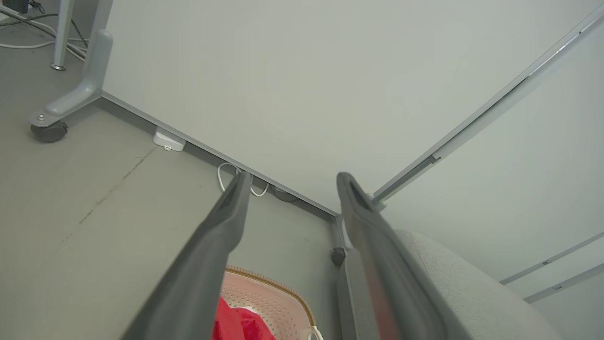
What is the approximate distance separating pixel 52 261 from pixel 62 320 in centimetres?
10.9

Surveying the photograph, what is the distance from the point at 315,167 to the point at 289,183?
0.122m

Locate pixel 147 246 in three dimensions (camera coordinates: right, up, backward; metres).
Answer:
(-0.355, -0.191, -0.518)

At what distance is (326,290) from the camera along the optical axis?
758mm

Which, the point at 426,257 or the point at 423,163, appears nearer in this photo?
the point at 426,257

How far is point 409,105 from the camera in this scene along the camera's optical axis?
27.19 inches

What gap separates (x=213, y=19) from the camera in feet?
1.786

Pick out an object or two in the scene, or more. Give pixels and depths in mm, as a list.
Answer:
- basket [278, 297]: 491 mm

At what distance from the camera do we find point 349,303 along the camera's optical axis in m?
0.627

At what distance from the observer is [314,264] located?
31.54 inches

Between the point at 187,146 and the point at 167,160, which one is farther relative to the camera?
the point at 187,146

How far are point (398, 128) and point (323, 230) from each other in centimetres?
50.4

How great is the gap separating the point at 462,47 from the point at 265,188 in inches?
30.25

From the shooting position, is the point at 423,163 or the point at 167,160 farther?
the point at 423,163

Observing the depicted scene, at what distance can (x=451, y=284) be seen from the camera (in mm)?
517

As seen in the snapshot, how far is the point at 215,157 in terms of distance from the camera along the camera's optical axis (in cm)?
85.6

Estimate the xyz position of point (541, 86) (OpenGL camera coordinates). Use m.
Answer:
(0.711, 0.230, -0.649)

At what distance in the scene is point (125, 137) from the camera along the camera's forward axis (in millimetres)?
674
